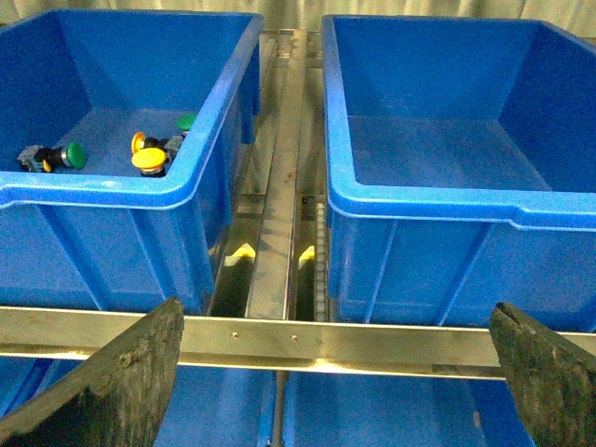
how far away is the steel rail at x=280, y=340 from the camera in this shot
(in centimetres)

about 33.6 cm

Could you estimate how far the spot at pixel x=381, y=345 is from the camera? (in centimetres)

about 33.4 cm

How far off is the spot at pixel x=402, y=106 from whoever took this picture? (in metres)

about 0.671 m

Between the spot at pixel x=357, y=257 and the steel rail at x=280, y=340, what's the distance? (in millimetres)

about 115 mm

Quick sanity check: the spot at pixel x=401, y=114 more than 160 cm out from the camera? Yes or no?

no

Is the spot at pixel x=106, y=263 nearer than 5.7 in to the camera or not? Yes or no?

no

